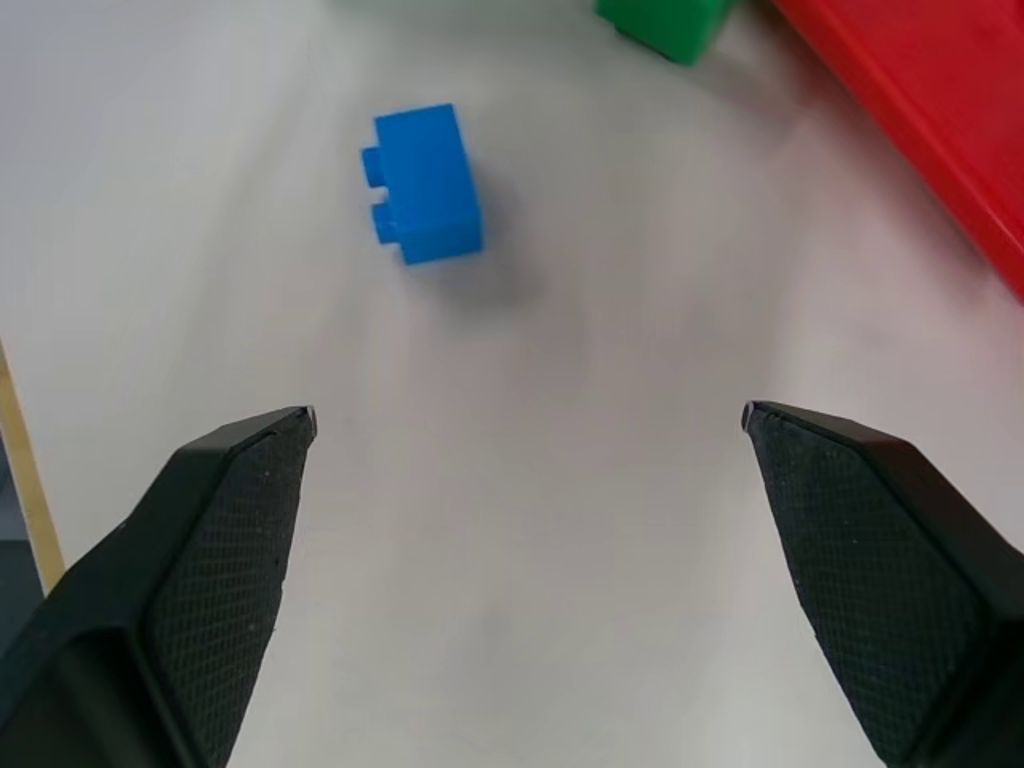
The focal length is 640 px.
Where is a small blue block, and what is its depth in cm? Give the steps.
Pixel: (428, 215)
Edges: (406, 113), (435, 259)
Size in the image = √((435 − 406)² + (259 − 113)²) = 149 px
Actual size ≈ 3.4 cm
Depth = focal length × actual size / size in the image = 640 × 3.4 / 149 = 14.6 cm
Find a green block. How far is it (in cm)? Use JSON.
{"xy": [677, 28], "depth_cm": 16.0}
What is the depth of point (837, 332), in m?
0.15
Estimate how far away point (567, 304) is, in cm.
15.1
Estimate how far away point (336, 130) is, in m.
0.17
